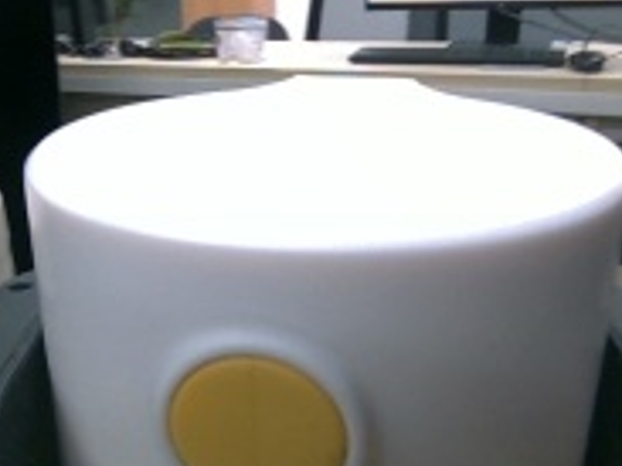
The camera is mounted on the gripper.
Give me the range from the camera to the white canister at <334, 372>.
Around 5.9 cm.

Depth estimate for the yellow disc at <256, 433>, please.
Estimated at 6.1 cm.

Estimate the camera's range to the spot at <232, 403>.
Maybe 6.0 cm.

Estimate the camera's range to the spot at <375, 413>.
Its depth is about 6.0 cm.

